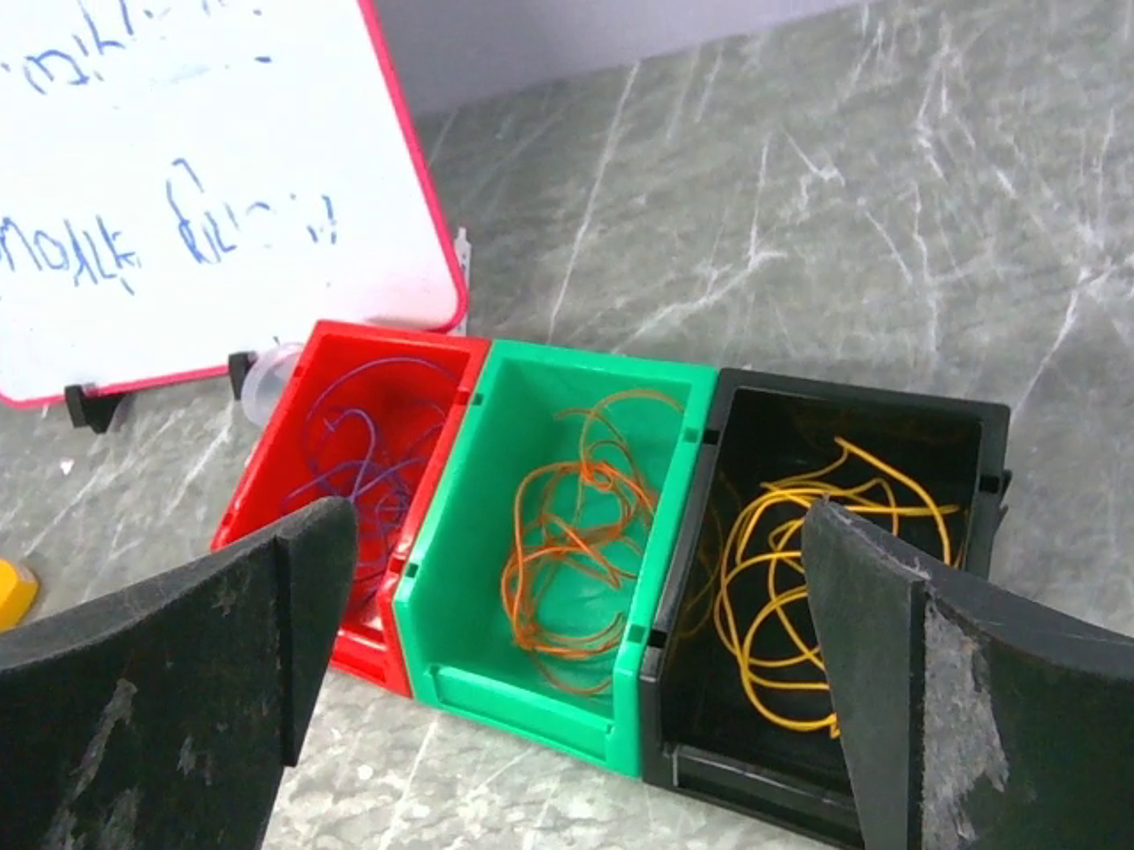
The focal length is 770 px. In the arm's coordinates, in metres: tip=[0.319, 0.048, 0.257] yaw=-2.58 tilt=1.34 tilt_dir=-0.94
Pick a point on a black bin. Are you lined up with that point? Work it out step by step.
Black bin: pixel (722, 757)
Where the gripper would land if it went straight down: (751, 682)
Error right in the image: about -0.010 m
Error up in the image: about -0.033 m
Image right, in the arm's axes = (cos(yaw), sin(yaw)) = (cos(-2.58), sin(-2.58)) = (-0.846, -0.533)
Image up, in the arm's axes = (-sin(yaw), cos(yaw)) = (0.533, -0.846)
Move = error right * image right + error up * image up = -0.010 * (-0.846, -0.533) + (-0.033) * (0.533, -0.846) = (-0.009, 0.033) m
Target = tip + move = (0.319, 0.048) + (-0.009, 0.033) = (0.310, 0.081) m
Length of the move = sqrt((-0.009)^2 + 0.033^2) = 0.034 m
Lined up (within 0.02 m)? 0.034 >= 0.02, so no
